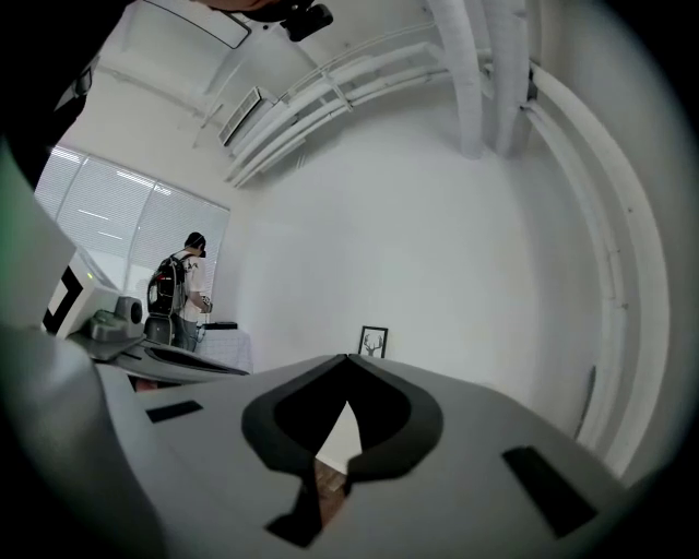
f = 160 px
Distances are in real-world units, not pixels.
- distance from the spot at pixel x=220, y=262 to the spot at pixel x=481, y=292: 257.6 cm
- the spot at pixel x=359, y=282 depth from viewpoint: 97.9 cm
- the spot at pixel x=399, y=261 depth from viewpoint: 87.4 cm
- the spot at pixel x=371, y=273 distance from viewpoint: 94.9 cm
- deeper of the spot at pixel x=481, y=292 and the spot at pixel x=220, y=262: the spot at pixel x=220, y=262
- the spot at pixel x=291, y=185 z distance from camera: 167.8 cm
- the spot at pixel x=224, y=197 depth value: 187.2 cm
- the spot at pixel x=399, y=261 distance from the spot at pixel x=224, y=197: 252.7 cm
